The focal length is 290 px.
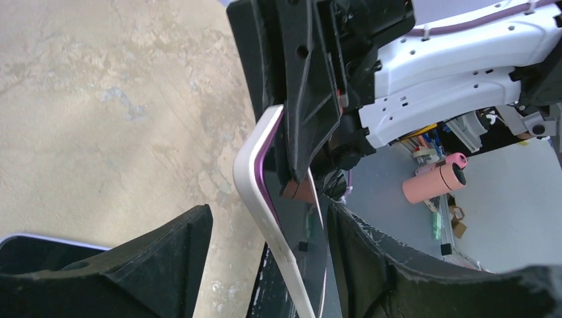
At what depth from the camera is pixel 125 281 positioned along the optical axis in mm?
67

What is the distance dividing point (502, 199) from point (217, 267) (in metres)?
2.616

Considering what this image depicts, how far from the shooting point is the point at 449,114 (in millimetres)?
384

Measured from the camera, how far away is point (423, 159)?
2.839ft

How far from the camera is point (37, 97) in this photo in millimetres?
317

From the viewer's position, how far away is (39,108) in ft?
1.028

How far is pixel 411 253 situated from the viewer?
83 millimetres

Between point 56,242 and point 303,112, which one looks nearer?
point 303,112

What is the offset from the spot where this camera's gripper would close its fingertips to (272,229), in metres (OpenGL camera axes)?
(0.001, -0.010, 0.003)

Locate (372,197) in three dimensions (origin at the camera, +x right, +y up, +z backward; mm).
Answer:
(199, -80, -647)

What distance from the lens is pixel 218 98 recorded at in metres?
0.486

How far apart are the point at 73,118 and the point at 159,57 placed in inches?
6.62

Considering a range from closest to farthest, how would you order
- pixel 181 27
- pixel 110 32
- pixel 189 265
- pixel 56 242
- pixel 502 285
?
pixel 502 285 → pixel 189 265 → pixel 56 242 → pixel 110 32 → pixel 181 27

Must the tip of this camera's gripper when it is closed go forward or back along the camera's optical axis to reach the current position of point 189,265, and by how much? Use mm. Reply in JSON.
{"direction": "back", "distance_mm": 37}

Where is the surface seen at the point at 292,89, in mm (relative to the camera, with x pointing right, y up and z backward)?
(4, 44, -176)

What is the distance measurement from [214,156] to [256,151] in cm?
31.1

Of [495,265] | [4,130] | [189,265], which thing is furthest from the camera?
[495,265]

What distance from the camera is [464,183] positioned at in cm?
66.9

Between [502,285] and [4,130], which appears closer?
[502,285]

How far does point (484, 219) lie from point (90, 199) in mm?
2709

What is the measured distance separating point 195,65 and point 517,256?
2.517 meters

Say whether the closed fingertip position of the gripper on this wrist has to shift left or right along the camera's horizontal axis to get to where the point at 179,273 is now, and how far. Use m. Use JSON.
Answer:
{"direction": "left", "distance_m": 0.030}

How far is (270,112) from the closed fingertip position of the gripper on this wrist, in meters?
0.058

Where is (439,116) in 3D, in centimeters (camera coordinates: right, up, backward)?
(21.2, 6.2, -39.0)

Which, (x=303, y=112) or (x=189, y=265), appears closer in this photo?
(x=189, y=265)

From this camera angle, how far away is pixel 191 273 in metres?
0.114

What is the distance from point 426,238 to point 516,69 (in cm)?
50.5
